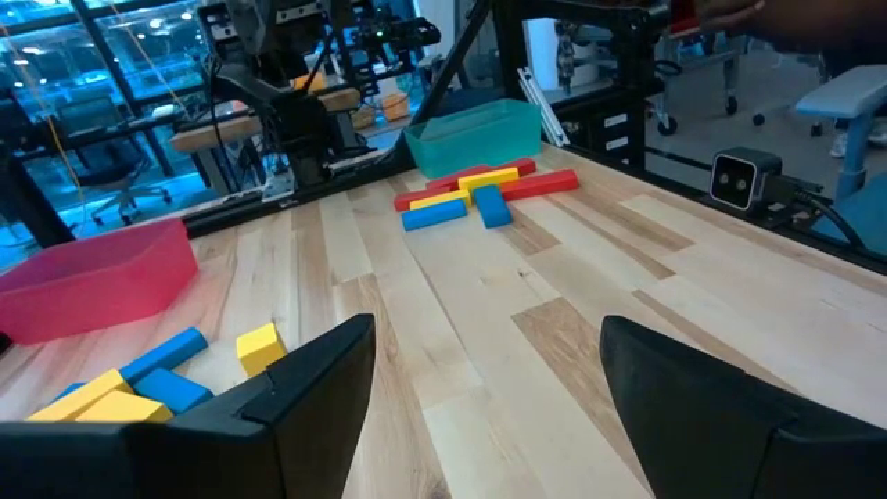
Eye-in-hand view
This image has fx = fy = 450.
Leaving out the nearer of the yellow block at (x=63, y=410) and the blue block at (x=451, y=209) to the camera, is the yellow block at (x=63, y=410) the one left? -> no
If a scanner read this picture from top to bottom, which of the yellow block at (x=63, y=410) or the blue block at (x=451, y=209) would get scanned last? -> the yellow block
If the yellow block at (x=63, y=410) tows the blue block at (x=451, y=209) behind it, which way is the pair heading in the image, right or left? -> left
In image pixel coordinates, with x growing rightward, does the blue block at (x=451, y=209) have a larger x value than the yellow block at (x=63, y=410)? -> yes
